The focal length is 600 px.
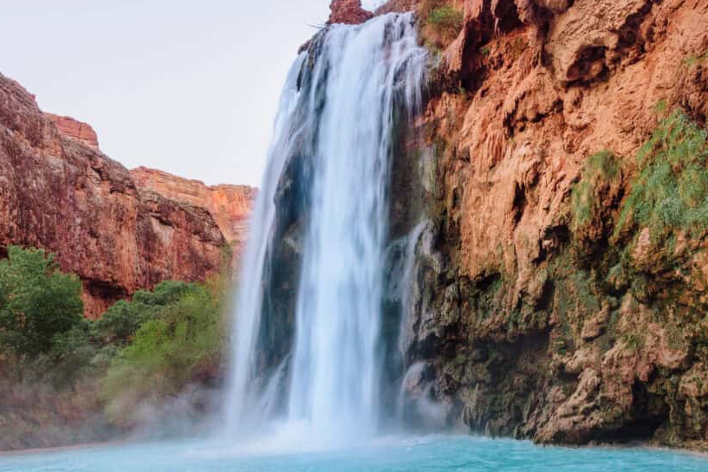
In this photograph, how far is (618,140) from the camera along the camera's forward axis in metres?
11.0

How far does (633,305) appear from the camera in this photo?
10.1 metres

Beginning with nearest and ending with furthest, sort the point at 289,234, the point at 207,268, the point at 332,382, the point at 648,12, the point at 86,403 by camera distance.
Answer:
1. the point at 648,12
2. the point at 332,382
3. the point at 289,234
4. the point at 86,403
5. the point at 207,268

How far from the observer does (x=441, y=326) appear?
14.8 meters

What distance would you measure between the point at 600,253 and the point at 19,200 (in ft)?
99.5

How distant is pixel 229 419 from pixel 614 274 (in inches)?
563

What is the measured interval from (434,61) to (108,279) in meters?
28.2

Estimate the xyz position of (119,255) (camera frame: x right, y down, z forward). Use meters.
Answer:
(-15.00, 1.25, 39.40)

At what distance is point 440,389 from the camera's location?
14800 millimetres

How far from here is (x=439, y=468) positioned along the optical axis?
8.73 m

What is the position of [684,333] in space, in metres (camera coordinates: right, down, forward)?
(5.03, 1.49, 8.88)

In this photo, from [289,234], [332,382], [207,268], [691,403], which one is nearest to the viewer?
[691,403]

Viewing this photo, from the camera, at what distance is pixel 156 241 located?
4245 cm

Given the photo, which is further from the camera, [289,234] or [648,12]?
[289,234]

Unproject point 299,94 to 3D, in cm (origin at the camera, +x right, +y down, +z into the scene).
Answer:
(-194, -506, 2196)

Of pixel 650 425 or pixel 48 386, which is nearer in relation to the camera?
pixel 650 425

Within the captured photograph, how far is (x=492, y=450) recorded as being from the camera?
1045cm

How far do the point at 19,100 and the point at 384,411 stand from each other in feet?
98.5

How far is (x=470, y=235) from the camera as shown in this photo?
14668mm

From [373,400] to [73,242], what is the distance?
27267 millimetres

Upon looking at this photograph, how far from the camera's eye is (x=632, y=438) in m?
9.86

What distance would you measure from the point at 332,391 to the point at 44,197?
2565 cm

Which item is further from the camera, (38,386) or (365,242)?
(38,386)
